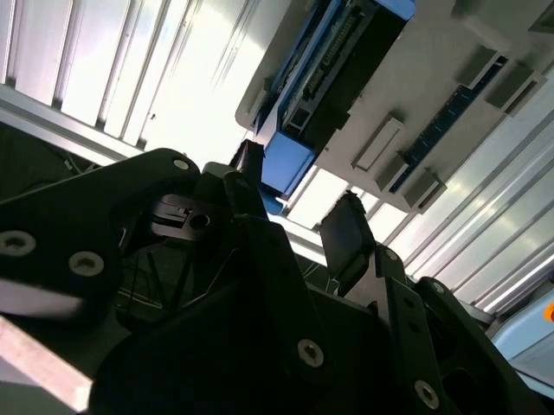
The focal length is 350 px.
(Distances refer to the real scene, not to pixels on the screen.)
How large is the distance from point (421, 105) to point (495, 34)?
0.502 feet

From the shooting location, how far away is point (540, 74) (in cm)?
26.2

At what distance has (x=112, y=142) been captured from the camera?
32.3 cm

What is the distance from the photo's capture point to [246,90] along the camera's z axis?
29.4 centimetres

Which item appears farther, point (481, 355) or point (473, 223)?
point (473, 223)

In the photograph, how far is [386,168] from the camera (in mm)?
323

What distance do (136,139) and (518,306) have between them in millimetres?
486

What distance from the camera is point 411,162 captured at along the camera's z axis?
0.303 m

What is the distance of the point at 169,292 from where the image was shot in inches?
49.16

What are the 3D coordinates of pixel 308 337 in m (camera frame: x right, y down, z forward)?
(0.006, 0.025, 0.066)

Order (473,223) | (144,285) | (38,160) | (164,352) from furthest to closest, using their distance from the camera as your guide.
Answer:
(144,285) > (38,160) > (473,223) > (164,352)

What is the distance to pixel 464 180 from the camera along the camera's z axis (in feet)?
1.121

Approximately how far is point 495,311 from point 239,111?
40.6cm

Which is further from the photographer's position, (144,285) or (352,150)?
(144,285)

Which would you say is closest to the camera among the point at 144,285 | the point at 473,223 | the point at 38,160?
the point at 473,223

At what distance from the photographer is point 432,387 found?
0.226ft

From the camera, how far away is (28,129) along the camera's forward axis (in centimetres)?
31.4

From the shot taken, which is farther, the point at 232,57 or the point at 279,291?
the point at 232,57

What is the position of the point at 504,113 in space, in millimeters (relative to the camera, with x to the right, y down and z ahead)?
(205, -83, 304)

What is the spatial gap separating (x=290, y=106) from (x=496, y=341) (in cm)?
42.9

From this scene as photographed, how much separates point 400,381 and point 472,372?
1.45 inches

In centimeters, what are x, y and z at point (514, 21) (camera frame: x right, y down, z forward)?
(10.0, -7.7, 14.2)

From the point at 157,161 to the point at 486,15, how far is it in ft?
0.472
